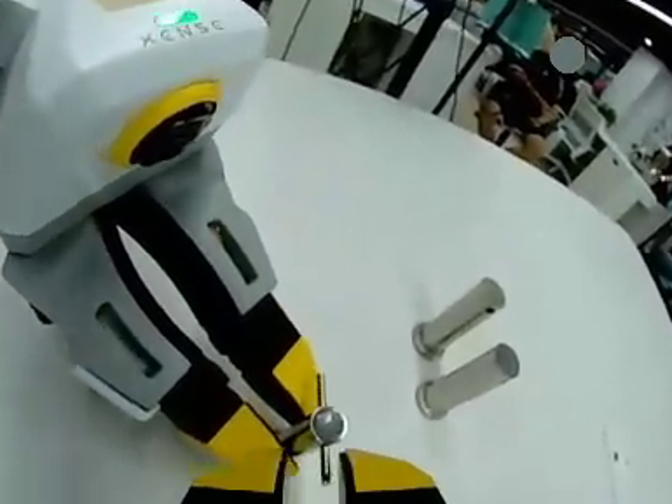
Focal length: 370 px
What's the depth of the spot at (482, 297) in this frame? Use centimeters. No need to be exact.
About 19 centimeters
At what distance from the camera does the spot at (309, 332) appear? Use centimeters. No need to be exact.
About 20 centimeters
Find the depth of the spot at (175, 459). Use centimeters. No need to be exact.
About 13 centimeters
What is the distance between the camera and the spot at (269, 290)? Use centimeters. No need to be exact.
About 13 centimeters
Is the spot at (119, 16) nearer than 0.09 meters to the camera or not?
Yes
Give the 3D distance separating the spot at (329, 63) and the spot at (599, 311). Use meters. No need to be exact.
About 1.75 meters
